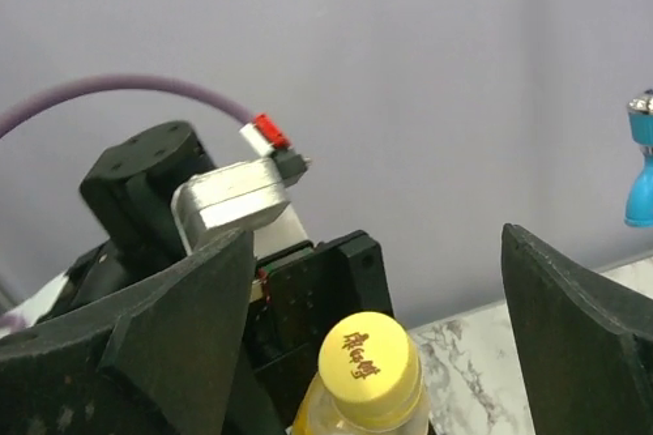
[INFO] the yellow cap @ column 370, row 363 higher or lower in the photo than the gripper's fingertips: Lower
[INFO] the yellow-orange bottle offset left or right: Left 0.006 m
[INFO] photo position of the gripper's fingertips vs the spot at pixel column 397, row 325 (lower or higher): Higher
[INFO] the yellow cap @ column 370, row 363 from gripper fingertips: 0.044 m
